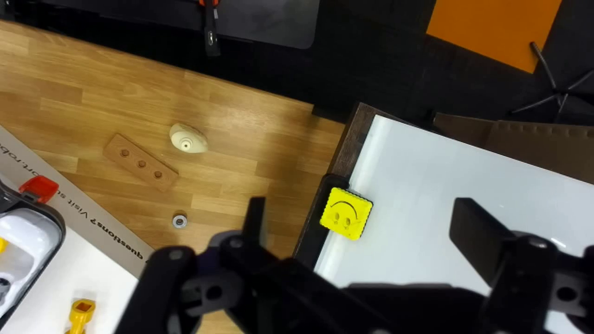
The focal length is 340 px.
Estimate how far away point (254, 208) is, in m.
0.14
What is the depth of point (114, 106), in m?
0.53
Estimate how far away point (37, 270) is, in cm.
42.8
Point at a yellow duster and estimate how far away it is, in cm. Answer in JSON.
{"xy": [345, 213], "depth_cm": 41.3}
